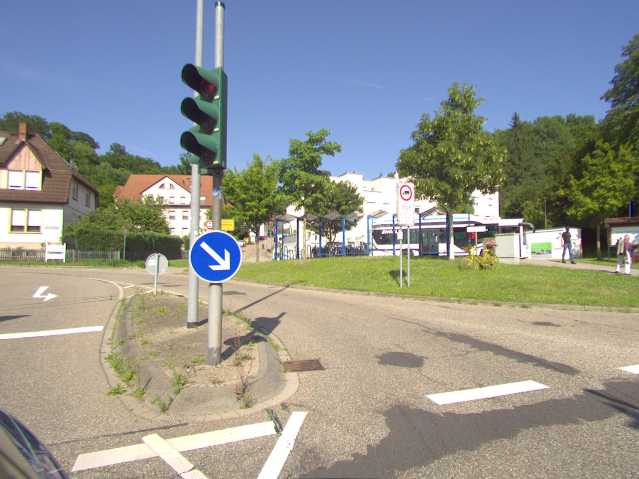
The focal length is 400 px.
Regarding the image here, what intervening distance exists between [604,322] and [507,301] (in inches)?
110

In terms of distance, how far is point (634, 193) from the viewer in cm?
2182

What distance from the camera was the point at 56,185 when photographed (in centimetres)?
3429

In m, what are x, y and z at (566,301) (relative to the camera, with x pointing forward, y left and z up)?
(10.66, -6.80, -1.66)

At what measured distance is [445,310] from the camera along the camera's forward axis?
10317 mm

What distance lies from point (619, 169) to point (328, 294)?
64.7 feet

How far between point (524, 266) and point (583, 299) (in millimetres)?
8139

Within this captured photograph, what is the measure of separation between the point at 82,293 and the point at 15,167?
86.0ft

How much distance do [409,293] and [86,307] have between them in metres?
9.32

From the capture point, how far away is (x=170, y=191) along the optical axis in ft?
234

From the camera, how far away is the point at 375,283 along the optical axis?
15.3 meters

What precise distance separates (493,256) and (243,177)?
1491 cm

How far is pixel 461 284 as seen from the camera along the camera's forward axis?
13590mm

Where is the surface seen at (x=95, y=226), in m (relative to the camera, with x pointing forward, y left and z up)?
(33.42, 18.16, 1.00)

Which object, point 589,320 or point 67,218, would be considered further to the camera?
point 67,218

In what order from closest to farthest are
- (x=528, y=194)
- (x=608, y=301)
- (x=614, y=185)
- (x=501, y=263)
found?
(x=608, y=301) < (x=501, y=263) < (x=614, y=185) < (x=528, y=194)

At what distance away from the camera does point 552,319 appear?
8.69m

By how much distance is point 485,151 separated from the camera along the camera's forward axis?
1817 centimetres

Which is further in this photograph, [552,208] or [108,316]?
[552,208]

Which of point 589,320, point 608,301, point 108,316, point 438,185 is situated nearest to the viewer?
point 589,320

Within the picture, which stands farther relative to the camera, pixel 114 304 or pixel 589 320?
pixel 114 304

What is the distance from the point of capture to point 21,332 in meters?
7.69

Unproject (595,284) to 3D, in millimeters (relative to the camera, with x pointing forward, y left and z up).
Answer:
(12587, -9019, -1426)
